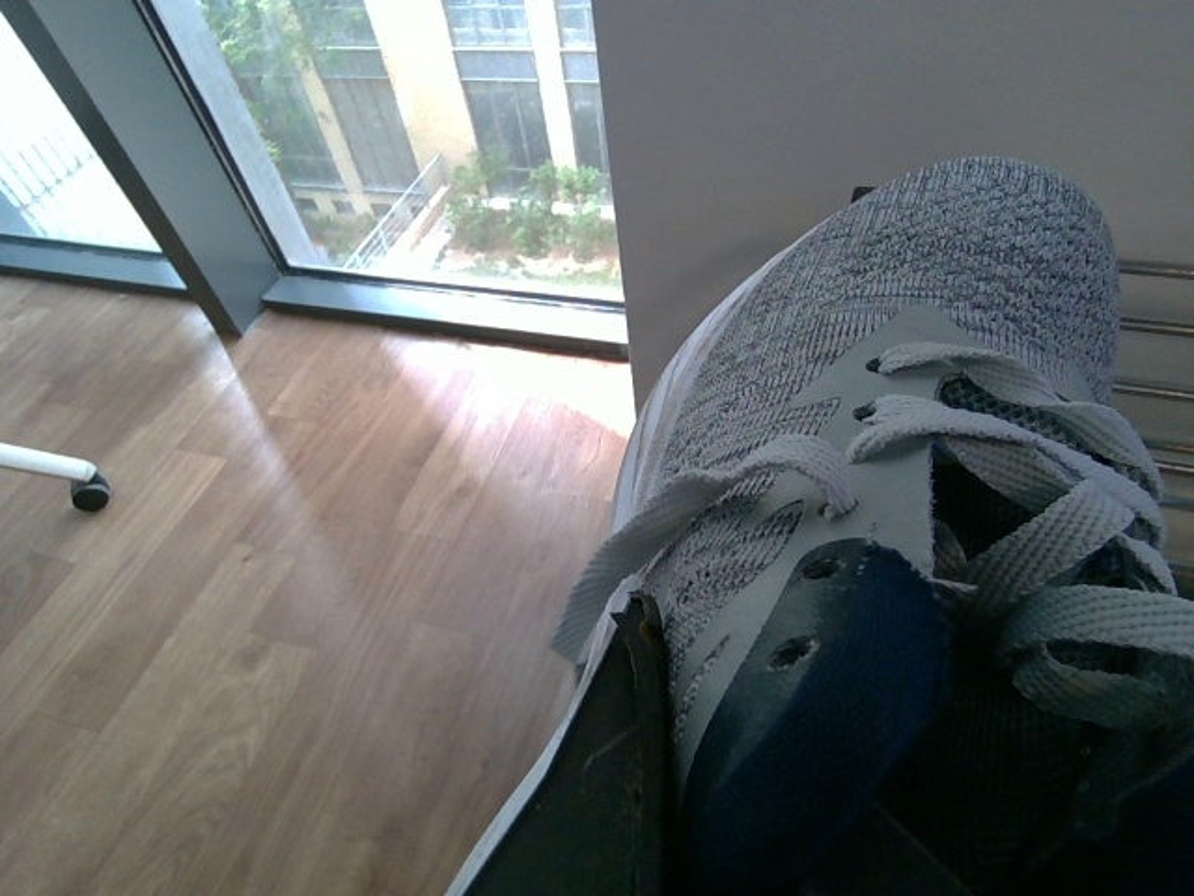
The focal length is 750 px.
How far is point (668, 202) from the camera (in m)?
0.588
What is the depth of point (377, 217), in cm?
138.2
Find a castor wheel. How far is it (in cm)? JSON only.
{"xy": [88, 495], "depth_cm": 116.0}
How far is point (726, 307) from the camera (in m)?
0.172
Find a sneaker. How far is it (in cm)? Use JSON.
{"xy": [888, 514], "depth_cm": 8.4}
